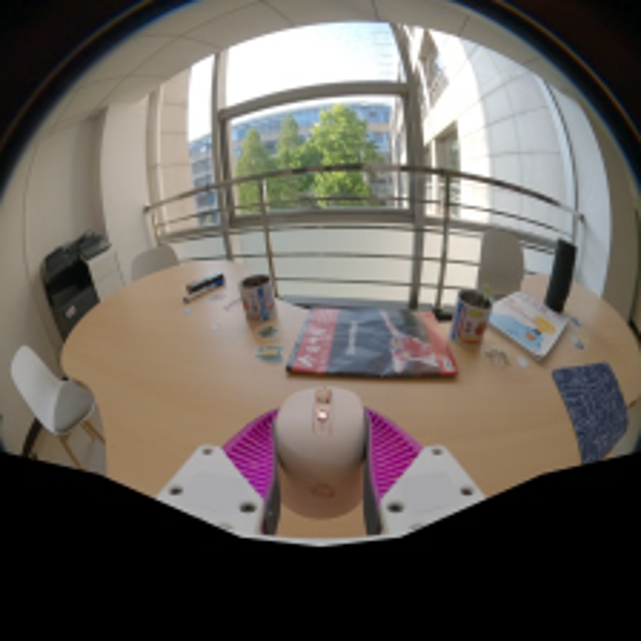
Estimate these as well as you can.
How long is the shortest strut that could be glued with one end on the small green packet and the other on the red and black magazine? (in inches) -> 0.7 inches
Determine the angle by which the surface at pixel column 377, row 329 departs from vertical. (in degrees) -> 89°
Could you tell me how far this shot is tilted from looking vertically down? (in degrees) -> 59°
